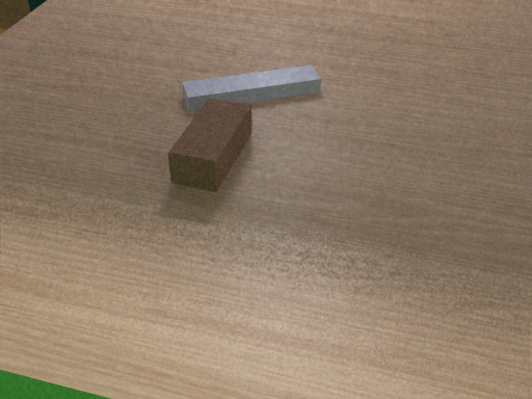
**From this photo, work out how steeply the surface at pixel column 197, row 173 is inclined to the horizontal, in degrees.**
90

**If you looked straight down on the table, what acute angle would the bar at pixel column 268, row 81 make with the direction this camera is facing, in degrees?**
74

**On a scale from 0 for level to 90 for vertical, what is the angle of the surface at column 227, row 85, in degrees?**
0

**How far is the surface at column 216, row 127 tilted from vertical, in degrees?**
90

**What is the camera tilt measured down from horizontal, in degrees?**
39

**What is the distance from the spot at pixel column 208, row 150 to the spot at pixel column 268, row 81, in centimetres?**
15.2

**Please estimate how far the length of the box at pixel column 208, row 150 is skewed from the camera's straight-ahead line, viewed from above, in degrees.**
17

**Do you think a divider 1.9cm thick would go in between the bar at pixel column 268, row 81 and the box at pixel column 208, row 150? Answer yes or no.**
Yes.

